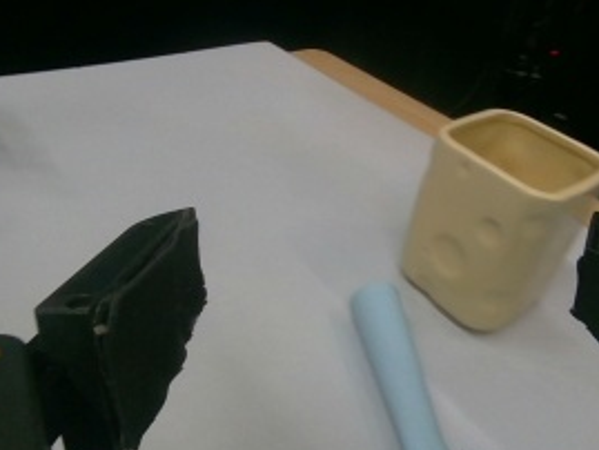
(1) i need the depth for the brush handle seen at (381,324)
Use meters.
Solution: 0.271 meters.
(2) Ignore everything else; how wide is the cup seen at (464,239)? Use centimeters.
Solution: 9.2 centimeters.
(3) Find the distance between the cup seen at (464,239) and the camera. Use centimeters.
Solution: 27.6 centimeters.
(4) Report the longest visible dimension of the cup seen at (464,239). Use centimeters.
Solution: 13.1 centimeters.
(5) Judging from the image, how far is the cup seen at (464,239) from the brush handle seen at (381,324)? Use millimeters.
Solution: 67 millimeters.
